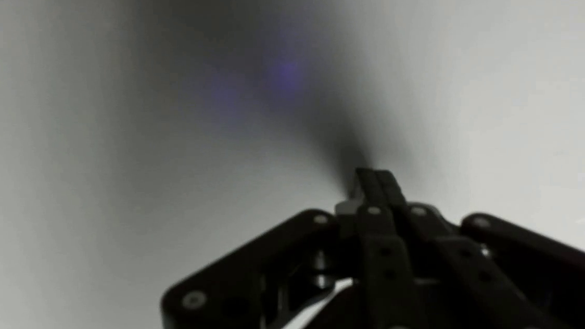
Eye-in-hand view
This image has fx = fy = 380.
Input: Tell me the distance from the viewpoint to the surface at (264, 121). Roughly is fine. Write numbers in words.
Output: Nineteen centimetres.
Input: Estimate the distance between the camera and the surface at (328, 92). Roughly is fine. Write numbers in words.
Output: Eighteen centimetres.
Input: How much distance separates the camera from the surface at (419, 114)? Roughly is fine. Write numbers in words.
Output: Eighteen centimetres.
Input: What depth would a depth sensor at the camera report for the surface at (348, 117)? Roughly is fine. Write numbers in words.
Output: Eighteen centimetres.
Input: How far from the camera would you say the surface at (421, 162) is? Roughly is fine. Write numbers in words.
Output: Eighteen centimetres.
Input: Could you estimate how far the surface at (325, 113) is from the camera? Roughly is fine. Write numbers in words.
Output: Eighteen centimetres.
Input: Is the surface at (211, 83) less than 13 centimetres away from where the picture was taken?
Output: No.
